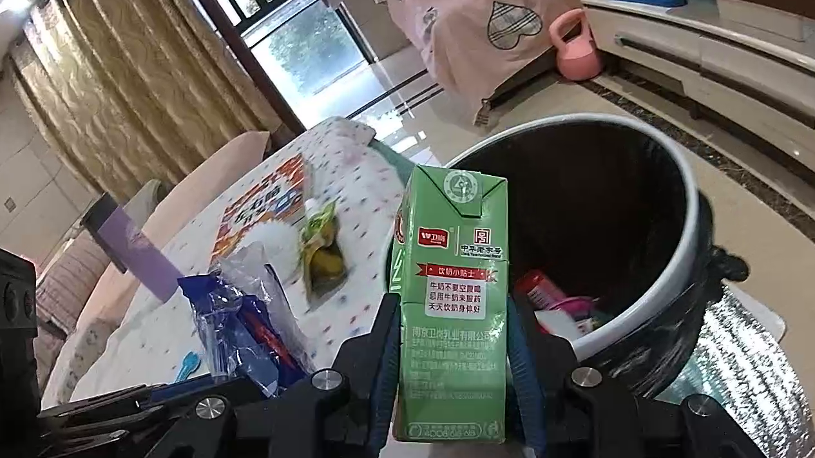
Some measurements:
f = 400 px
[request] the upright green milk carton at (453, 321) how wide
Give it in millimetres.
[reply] roughly 32 mm
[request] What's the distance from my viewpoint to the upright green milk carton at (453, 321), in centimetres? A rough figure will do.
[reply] roughly 11 cm
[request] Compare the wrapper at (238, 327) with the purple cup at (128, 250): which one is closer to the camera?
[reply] the wrapper
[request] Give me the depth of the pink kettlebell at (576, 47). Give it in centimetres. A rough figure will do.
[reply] roughly 131 cm
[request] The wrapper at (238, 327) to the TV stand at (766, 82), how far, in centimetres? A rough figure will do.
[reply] roughly 89 cm
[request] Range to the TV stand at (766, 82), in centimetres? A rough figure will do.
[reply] roughly 58 cm
